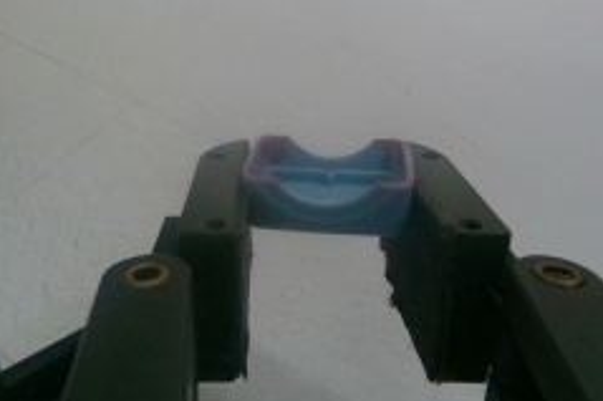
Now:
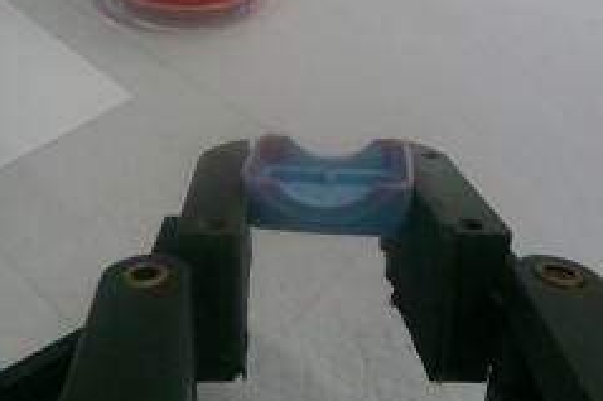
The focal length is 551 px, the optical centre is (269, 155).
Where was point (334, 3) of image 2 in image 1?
out of view
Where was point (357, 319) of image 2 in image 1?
[86, 181]
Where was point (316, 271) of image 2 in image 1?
[56, 150]
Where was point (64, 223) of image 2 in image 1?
out of view
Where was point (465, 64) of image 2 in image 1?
out of view
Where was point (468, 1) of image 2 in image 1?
out of view
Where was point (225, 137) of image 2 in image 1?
out of view
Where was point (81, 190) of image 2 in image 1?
out of view
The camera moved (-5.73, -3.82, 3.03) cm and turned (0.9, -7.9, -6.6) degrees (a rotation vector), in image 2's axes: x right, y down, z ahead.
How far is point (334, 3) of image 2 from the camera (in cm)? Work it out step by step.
In image 1: out of view, so can't triangulate
Depth by eye ≈ 26.2 cm
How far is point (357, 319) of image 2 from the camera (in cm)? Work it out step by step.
In image 1: (86, 181)
Lens distortion: small
With the camera's turn undone = (86, 181) rotated by (-0.9, 7.9, 6.6) degrees = (165, 172)
Disparity in x = 165 − 357 = -192 px
Pixels from centre = 165 − 269 = -104 px
Depth = (focal length × move right − pixels from centre × move ahead) / disparity = (551 × (-5.73) − (-104) × 3.03) / (-192) = (-3157.23 − (-315.12)) / (-192) = -2842.11 / (-192) = 14.8 cm
